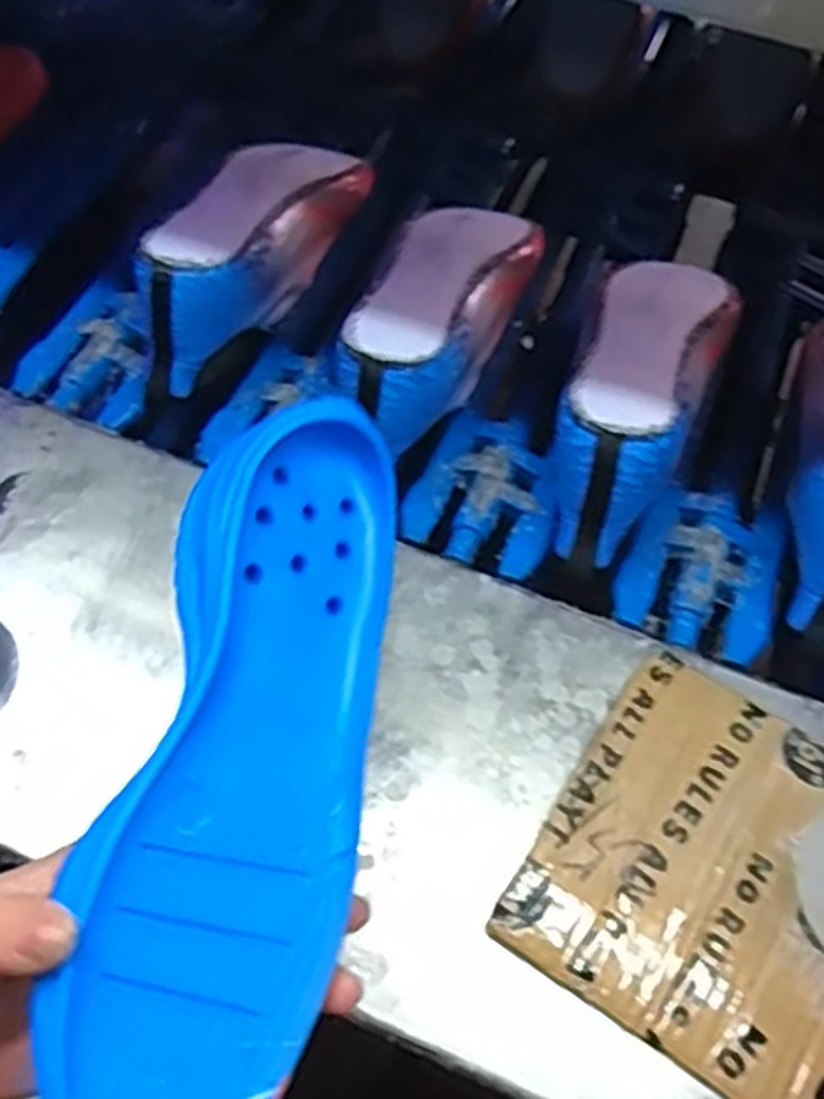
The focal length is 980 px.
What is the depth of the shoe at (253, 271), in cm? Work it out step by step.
Edge pixels: (151, 385), (373, 175)
Real span across the line of sight ≈ 21.2 cm
Span in the image = √((373 − 151)² + (385 − 175)²) = 306 px
Distance = focal length × real span / span in the image = 980 × 21.2 / 306 = 67.9 cm
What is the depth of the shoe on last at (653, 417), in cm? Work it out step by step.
Edge pixels: (687, 264), (564, 560)
Real span across the line of sight ≈ 20.3 cm
Span in the image = √((687 − 564)² + (560 − 264)²) = 321 px
Distance = focal length × real span / span in the image = 980 × 20.3 / 321 = 62.0 cm
